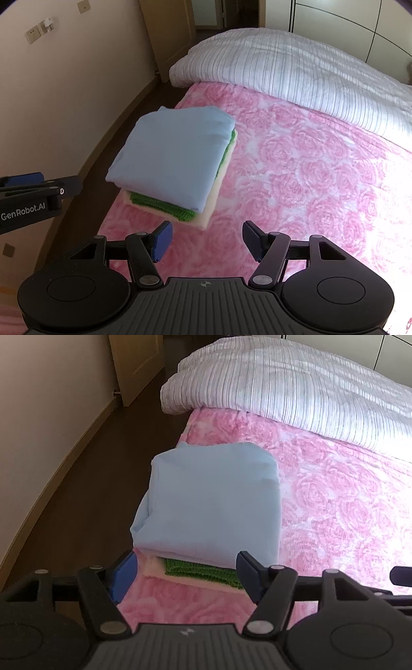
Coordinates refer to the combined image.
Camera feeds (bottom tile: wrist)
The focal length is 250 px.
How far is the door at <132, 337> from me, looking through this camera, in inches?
54.9 inches
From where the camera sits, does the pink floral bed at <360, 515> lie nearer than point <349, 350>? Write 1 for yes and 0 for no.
1
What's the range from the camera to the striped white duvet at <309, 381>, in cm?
71.5 centimetres
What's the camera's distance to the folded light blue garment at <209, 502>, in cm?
40.8 centimetres
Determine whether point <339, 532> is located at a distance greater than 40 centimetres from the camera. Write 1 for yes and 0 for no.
1
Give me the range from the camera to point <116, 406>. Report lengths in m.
1.621 metres
